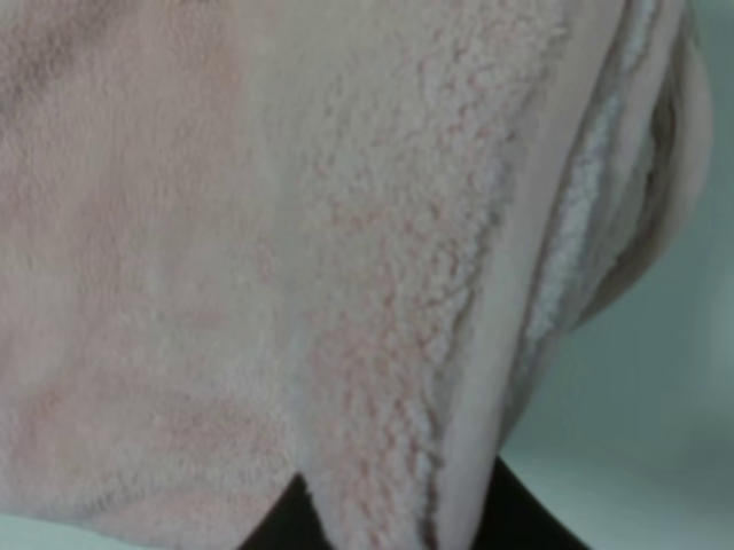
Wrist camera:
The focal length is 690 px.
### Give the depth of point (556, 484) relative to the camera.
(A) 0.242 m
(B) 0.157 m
A

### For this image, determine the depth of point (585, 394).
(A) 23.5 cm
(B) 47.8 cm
A

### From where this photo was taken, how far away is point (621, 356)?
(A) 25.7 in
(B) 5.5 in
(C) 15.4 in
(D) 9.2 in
D

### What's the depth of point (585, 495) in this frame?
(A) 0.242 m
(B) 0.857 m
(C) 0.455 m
A

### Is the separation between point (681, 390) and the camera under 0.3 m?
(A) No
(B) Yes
B

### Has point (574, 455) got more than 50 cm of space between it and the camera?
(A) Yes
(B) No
B

